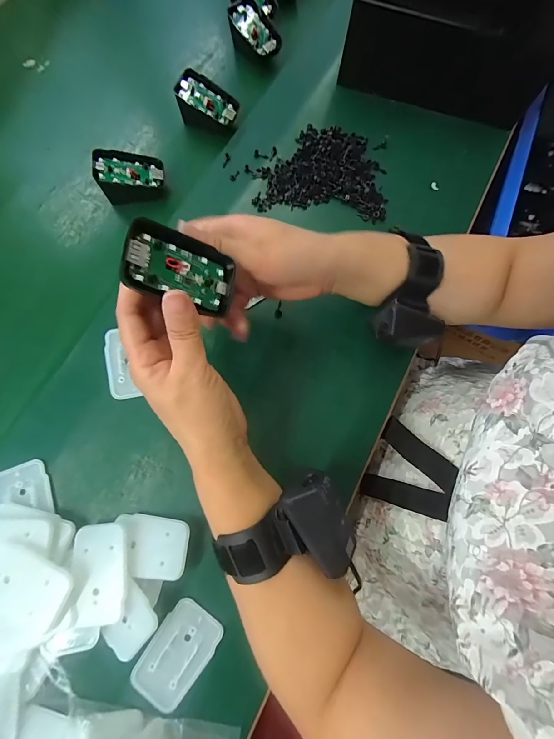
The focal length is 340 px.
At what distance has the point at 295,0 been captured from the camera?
18.01 inches

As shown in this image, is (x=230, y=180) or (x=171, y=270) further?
(x=230, y=180)

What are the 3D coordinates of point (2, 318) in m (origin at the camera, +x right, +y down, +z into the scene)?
(-0.530, -0.098, 0.646)

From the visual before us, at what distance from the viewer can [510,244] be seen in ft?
0.965

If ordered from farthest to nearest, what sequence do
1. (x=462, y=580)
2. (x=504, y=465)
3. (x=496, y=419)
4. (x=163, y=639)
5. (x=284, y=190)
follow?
(x=284, y=190) → (x=163, y=639) → (x=496, y=419) → (x=504, y=465) → (x=462, y=580)

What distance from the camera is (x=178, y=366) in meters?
0.203

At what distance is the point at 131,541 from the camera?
10.77 inches

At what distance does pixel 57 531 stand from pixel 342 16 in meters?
0.750

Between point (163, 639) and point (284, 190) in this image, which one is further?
point (284, 190)

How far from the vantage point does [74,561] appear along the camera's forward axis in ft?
0.844

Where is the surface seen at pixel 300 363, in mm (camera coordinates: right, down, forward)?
(24, -6, 337)

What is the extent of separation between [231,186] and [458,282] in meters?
0.263

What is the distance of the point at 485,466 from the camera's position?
22.0 centimetres

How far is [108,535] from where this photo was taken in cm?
26.4

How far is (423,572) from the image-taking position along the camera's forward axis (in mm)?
309

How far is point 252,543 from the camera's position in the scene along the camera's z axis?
214mm

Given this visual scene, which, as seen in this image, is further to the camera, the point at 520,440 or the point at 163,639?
the point at 163,639

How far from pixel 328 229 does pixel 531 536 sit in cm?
33.4

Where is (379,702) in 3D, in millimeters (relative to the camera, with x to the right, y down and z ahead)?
(58, 187, 189)

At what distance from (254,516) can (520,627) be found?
142 mm

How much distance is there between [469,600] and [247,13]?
0.618 meters

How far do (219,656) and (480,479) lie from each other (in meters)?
0.238

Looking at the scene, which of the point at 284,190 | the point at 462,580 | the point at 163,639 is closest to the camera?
the point at 462,580
